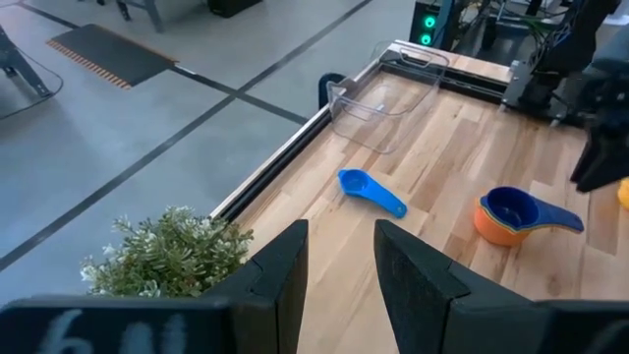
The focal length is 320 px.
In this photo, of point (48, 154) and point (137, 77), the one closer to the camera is point (48, 154).
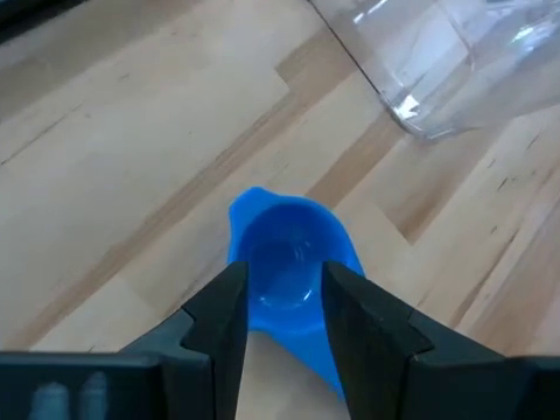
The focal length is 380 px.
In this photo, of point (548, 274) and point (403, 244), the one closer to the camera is point (403, 244).
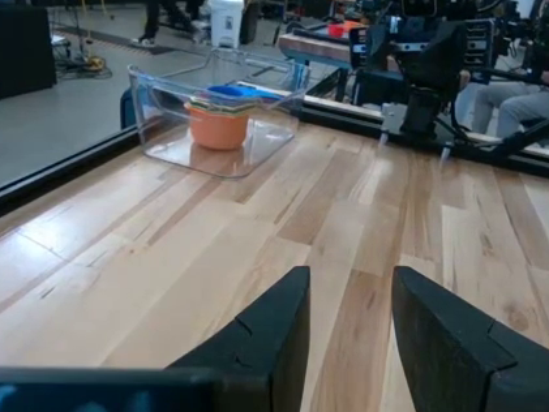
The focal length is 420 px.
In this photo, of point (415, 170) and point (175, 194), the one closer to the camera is point (175, 194).
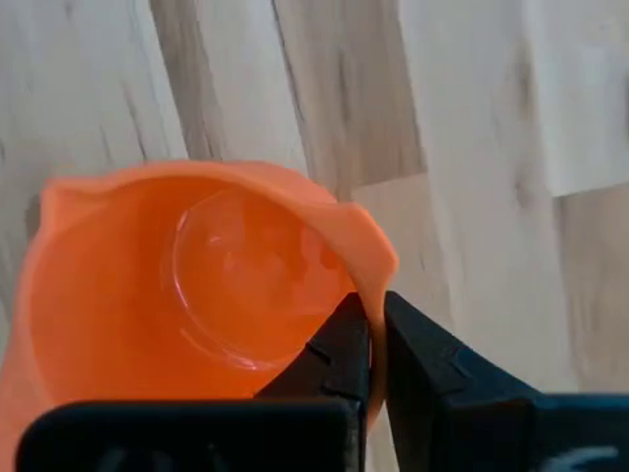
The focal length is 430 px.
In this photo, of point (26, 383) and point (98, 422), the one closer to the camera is point (98, 422).
